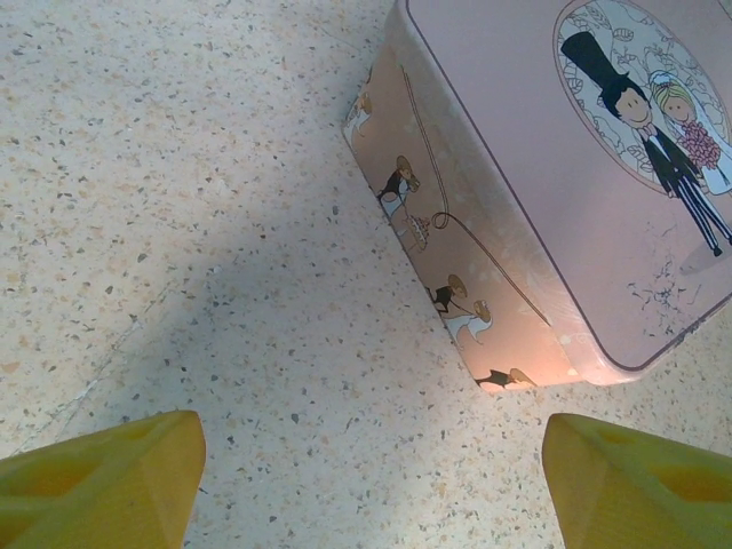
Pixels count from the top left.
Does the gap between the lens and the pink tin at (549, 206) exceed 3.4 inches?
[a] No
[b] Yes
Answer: b
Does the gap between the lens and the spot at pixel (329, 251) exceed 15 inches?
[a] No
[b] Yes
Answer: a
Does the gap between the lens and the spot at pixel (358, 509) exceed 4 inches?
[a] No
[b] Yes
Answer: b
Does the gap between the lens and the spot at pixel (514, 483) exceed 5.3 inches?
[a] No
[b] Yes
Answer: b
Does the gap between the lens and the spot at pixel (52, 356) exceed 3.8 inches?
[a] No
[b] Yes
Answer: b
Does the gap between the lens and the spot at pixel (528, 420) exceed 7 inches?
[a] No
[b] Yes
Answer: b
